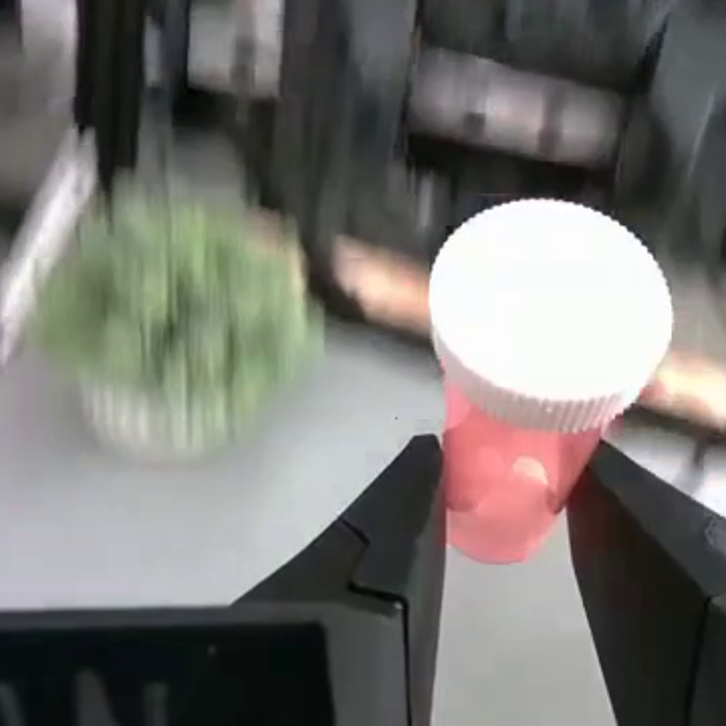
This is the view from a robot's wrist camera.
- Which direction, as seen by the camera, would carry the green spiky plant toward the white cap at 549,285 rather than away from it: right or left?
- right
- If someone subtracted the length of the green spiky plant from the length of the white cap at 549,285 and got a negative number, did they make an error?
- no
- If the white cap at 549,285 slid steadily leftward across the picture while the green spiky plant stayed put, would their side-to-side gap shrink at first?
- yes
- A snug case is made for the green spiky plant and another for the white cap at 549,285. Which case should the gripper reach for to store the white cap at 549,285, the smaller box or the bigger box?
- the smaller box
